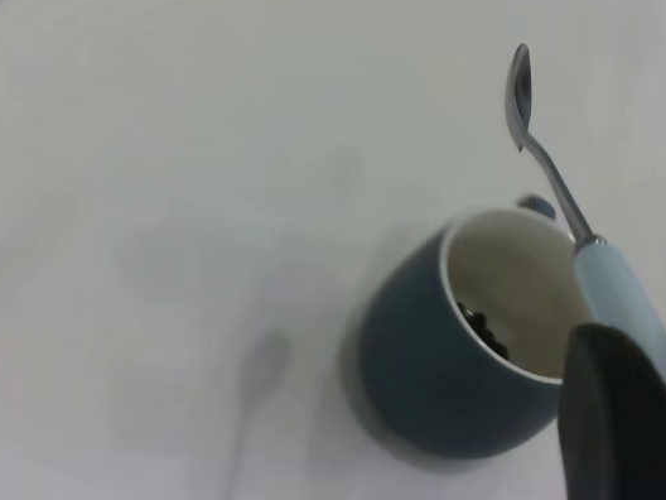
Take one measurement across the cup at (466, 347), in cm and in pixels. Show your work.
True size ≈ 11.6 cm
Edges: (428, 451), (518, 208)
Size in the image = sqrt((518 - 428)^2 + (451 - 208)^2) = 259 px
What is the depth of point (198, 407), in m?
0.340
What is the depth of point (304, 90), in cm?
47.8
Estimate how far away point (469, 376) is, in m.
0.301
